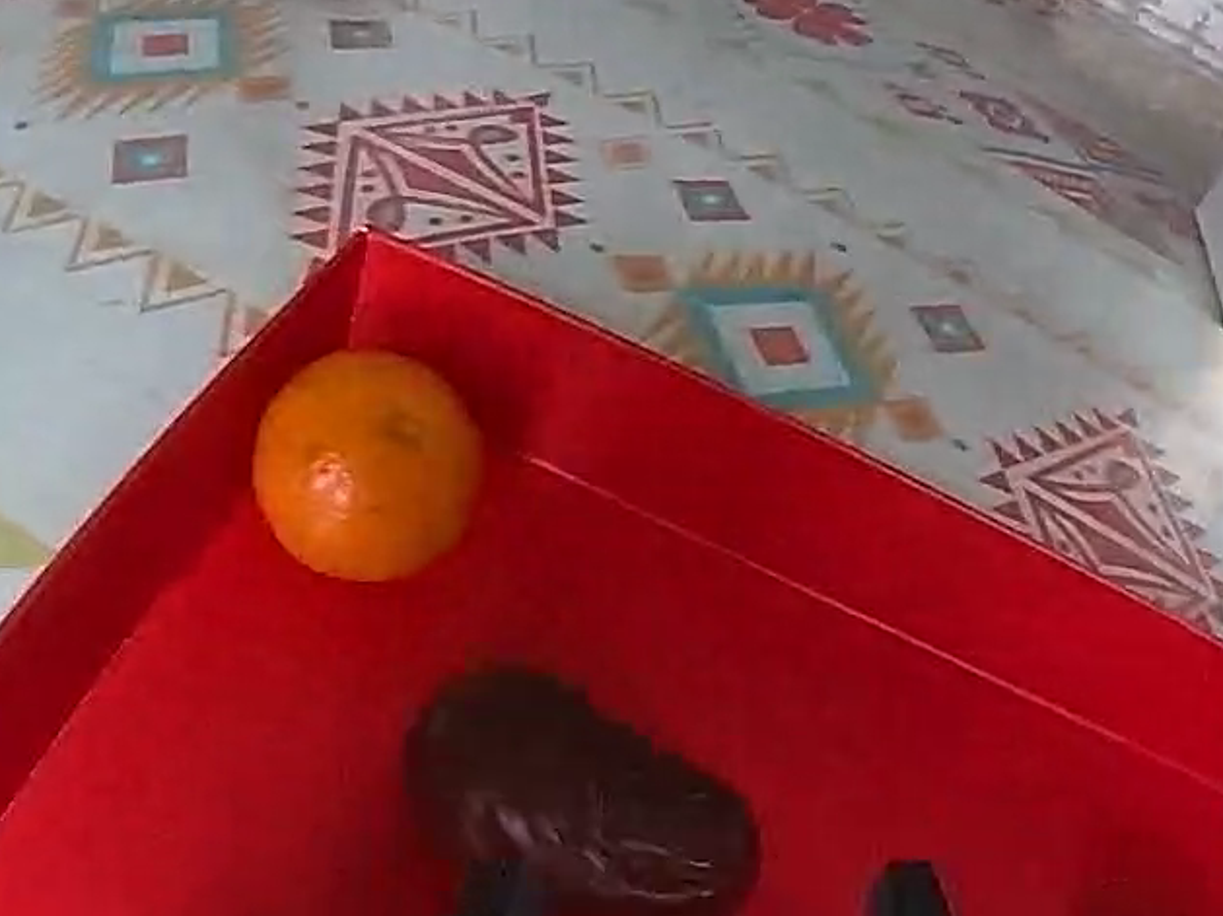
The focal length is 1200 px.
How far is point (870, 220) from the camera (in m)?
0.330
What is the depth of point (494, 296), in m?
0.199
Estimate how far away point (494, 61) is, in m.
0.318
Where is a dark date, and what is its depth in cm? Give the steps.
Location: (580, 802)
Opposite edges: (411, 731), (757, 871)
Size in the image = √((757 - 411)² + (871 - 731)²) = 373 px
True size ≈ 5.1 cm
Depth = focal length · true size / size in the image = 1200 · 5.1 / 373 = 16.4 cm
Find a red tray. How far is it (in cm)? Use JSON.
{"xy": [833, 578], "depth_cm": 22.0}
